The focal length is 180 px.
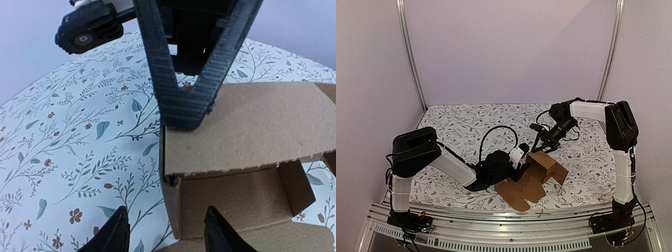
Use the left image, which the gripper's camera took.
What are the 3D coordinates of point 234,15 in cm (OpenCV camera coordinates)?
(2.8, -4.4, 6.1)

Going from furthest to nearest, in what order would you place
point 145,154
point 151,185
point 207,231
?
point 145,154
point 151,185
point 207,231

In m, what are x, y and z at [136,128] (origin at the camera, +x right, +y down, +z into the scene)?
(-0.038, 0.007, 0.227)

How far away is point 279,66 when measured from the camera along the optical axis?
31.2 centimetres

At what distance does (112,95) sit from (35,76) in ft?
1.014

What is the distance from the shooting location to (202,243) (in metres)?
0.123

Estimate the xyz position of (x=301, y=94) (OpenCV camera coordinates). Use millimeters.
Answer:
(82, -17, 87)

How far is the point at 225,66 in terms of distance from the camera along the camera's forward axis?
0.218 ft

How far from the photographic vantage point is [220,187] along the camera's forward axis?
0.516 feet

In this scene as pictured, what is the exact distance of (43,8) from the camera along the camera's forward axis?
12.88 inches

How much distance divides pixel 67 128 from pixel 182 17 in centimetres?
22.6

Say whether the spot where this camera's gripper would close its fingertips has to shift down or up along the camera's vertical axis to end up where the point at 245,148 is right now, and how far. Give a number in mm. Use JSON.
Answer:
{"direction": "up", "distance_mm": 42}

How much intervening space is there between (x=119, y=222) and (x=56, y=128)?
23.2 cm

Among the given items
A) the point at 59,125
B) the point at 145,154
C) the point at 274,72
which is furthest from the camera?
the point at 274,72

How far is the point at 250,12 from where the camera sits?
0.059 m

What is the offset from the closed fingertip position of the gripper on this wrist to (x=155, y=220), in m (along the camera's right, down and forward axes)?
(-0.010, 0.033, 0.050)

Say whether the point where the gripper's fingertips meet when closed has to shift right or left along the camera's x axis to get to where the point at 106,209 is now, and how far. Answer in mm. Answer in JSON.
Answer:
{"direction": "left", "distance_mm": 58}

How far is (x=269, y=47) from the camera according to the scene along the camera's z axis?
1.260ft

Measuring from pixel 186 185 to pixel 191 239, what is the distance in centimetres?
5.2

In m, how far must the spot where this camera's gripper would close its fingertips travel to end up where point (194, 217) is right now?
0.061

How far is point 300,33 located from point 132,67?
455 millimetres

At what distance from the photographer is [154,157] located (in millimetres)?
193

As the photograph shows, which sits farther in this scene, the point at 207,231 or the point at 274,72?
the point at 274,72

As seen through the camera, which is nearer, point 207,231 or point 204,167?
point 204,167

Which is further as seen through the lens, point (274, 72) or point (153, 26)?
point (274, 72)

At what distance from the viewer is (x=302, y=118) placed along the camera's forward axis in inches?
2.87

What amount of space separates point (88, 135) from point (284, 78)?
13.64 inches
